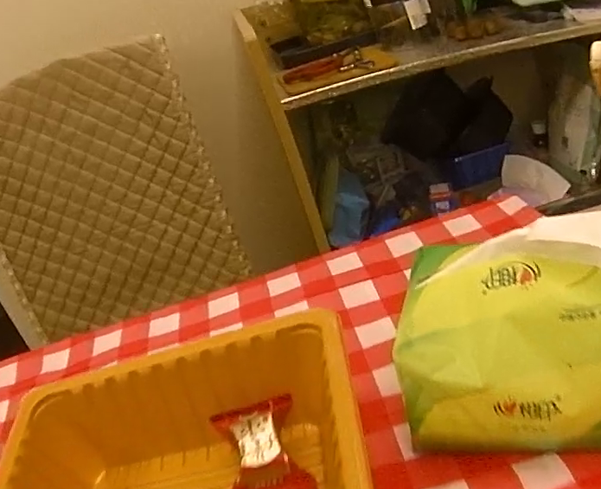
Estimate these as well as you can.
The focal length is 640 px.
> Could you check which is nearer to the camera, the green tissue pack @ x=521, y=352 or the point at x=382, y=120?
green tissue pack @ x=521, y=352
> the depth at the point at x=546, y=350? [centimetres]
29.2
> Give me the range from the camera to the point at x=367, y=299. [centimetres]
49.3
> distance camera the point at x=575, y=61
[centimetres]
102.4
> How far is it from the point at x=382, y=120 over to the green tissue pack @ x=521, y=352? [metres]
0.988
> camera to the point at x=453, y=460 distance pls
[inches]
13.1
